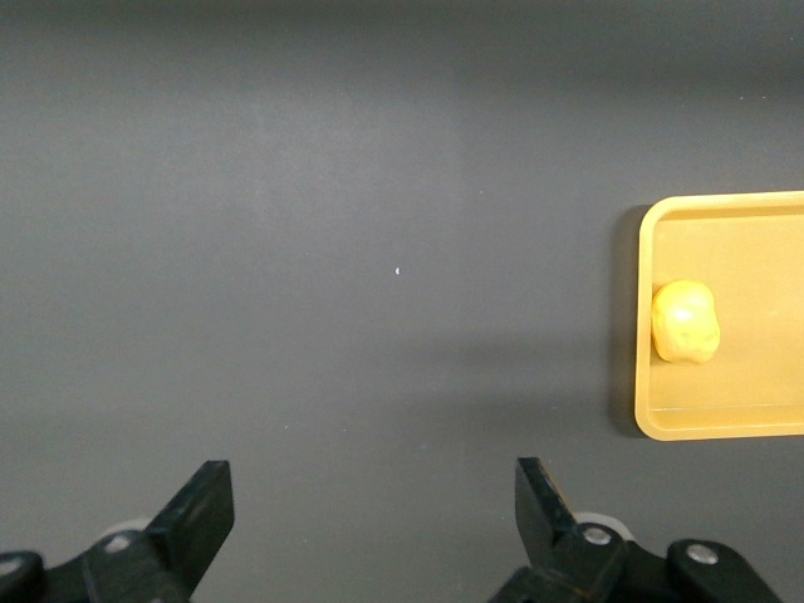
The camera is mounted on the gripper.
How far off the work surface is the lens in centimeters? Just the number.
53.2
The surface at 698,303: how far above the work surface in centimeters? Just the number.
5.0
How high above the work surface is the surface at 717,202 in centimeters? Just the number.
2.3
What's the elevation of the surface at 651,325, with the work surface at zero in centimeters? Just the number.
2.6
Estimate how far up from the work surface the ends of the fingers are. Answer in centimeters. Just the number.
37.9
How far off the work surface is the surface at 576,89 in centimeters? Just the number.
0.0
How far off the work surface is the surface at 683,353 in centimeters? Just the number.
4.6
